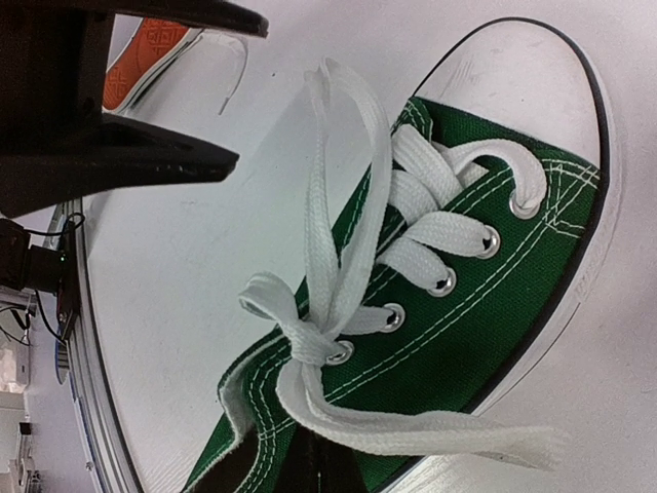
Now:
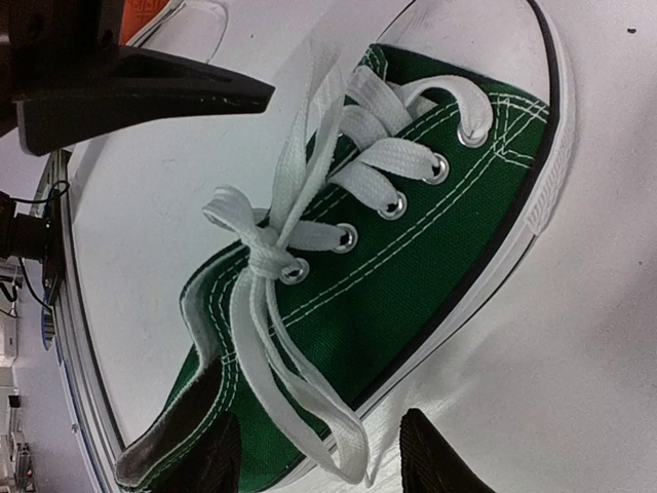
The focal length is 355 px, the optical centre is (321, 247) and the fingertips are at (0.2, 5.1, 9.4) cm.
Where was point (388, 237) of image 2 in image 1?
[436, 315]
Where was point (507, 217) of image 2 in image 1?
[557, 290]
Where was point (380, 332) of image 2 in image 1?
[425, 407]
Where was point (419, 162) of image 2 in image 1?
[472, 238]
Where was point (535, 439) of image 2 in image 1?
out of view
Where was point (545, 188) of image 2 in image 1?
[593, 257]
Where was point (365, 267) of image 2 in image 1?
[411, 345]
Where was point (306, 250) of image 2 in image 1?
[352, 334]
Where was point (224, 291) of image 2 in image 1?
[266, 378]
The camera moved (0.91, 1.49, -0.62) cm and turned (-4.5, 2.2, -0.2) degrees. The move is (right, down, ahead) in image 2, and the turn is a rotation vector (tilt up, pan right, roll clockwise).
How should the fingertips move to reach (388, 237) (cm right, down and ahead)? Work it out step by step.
Same point in image 1: (436, 315)
Lens distortion: small
With the camera's turn undone = (436, 315) rotated by (4.5, -2.2, 0.2) degrees = (420, 286)
Parallax in y = 286 − 237 = 49 px
Pixels from centre = 286 − 247 = 39 px
Depth = (focal length × move down − pixels from centre × move ahead) ÷ parallax = (355 × 1.49 − 39 × (-0.62)) ÷ 49 = (528.95 − (-24.18)) ÷ 49 = 553.13 ÷ 49 = 11.3 cm
Right of the camera = (x − centre x) × depth ÷ focal length = (388 − 321) × 11.3 ÷ 355 = 2.1 cm
Down from the camera = (y − centre y) × depth ÷ focal length = (237 − 247) × 11.3 ÷ 355 = -0.3 cm
From the fingertips = (right, down, depth) − fingertips = (2.1, -0.3, 11.3) − (0.2, 5.1, 9.4) = (1.9, -5.4, 1.9) cm
Between the fingers? no
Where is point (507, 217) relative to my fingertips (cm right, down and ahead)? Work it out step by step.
Same point in image 1: (557, 290)
Lens distortion: too large to triangulate
Depth by eye ≈ 9.7 cm
Right of the camera ≈ 5.6 cm
Down from the camera ≈ -0.9 cm
From the fingertips = (right, down, depth) − fingertips = (5.6, -0.9, 9.7) − (0.2, 5.1, 9.4) = (5.4, -6.0, 0.3) cm
Between the fingers? no
